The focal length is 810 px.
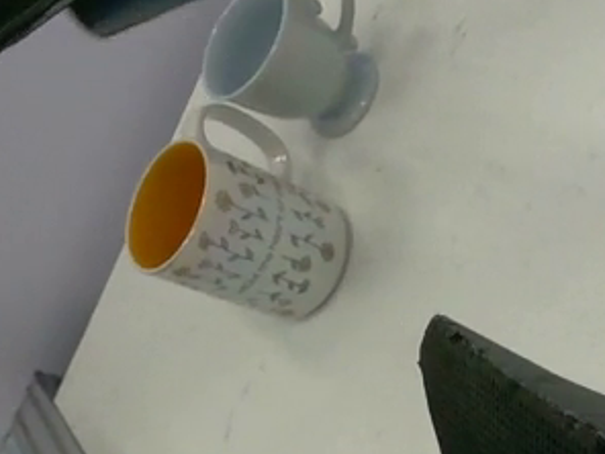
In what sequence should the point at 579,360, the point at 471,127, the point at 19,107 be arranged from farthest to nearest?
the point at 19,107 > the point at 471,127 > the point at 579,360

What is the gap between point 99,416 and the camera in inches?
27.53

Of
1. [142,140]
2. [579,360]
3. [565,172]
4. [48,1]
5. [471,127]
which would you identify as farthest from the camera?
[142,140]

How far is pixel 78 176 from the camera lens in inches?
30.20

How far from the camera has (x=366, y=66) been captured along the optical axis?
563mm

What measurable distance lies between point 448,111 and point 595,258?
0.14 meters

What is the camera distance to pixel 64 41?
72.1 cm

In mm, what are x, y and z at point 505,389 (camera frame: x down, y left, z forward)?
(22, -27, 113)

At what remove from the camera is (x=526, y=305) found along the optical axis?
42.1 cm

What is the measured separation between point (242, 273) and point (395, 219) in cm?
10.2

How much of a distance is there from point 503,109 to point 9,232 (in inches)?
19.02

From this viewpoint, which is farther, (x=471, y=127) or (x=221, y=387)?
(x=221, y=387)

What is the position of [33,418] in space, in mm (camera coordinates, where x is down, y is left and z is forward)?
(191, 268, 777)

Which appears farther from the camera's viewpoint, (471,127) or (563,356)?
(471,127)

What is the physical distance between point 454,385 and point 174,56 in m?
0.70

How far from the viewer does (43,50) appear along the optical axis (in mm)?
712

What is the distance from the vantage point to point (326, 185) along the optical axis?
1.865 feet

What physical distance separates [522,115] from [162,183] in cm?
21.6

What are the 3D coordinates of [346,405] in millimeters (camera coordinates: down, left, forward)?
(106, -25, 488)

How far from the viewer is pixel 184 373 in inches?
24.54

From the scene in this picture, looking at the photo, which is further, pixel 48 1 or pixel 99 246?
pixel 99 246

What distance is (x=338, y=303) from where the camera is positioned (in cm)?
52.0

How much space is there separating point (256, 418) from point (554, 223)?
0.24 metres
